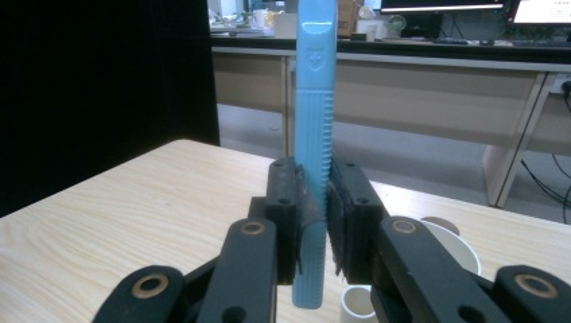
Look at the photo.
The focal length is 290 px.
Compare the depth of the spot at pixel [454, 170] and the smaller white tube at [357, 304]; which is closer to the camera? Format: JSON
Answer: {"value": "smaller white tube at [357, 304]"}
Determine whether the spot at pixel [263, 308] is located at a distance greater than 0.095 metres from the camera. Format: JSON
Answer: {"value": false}
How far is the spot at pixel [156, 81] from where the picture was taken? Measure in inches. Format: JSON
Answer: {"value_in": 52.3}
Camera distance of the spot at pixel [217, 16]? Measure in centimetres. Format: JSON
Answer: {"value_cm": 222.6}
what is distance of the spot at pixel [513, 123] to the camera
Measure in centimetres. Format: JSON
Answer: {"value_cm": 127.9}
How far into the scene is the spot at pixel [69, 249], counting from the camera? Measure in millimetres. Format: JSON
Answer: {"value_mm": 351}
